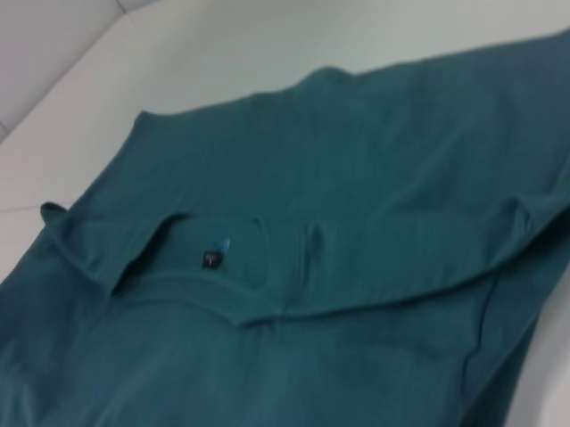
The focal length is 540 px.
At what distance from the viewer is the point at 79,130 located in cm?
80.6

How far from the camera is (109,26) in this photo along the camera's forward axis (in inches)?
44.39

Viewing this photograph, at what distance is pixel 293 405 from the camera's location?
29.8 cm

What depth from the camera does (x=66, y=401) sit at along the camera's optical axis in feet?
1.28

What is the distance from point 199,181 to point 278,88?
148 millimetres

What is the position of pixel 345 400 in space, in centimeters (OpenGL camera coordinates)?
(3.2, -9.9, -28.5)

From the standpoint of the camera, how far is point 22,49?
97.1 cm

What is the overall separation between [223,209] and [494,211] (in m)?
0.23

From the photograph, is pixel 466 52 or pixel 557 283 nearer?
pixel 557 283

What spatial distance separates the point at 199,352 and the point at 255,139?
0.804ft

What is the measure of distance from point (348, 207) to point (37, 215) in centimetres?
42.7

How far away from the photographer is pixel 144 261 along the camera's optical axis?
0.47 metres

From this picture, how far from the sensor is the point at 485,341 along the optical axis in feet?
0.90

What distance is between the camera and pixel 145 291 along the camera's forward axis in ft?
1.44

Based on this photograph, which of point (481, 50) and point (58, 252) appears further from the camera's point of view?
point (58, 252)

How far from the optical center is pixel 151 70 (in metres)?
0.85

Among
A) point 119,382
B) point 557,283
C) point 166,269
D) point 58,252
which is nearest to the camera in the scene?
point 557,283

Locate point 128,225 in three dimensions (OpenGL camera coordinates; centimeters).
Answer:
(-15.2, -1.2, -52.8)

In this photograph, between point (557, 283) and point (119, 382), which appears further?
point (119, 382)

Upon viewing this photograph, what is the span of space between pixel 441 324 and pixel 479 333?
0.02 m

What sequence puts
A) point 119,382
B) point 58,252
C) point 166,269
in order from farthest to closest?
point 58,252
point 166,269
point 119,382

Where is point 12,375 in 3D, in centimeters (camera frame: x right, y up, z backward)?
(-22.0, -13.1, -44.2)

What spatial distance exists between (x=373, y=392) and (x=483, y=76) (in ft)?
0.92
